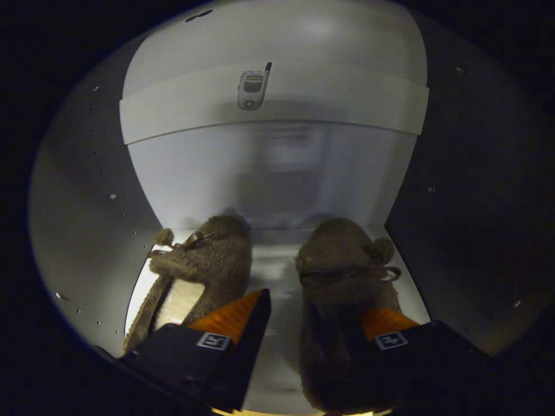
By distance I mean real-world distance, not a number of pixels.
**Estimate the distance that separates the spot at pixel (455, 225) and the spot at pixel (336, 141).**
Somewhere around 14.1 centimetres.

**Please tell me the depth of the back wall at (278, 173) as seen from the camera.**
It's 19.3 centimetres away.

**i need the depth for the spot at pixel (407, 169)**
17.4 centimetres.

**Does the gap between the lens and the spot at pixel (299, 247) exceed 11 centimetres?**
Yes.

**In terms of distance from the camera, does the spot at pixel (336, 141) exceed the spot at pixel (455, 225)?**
Yes.

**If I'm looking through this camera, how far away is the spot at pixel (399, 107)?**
The spot at pixel (399, 107) sits about 12.6 centimetres away.

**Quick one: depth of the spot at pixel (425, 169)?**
14.2 centimetres, roughly.

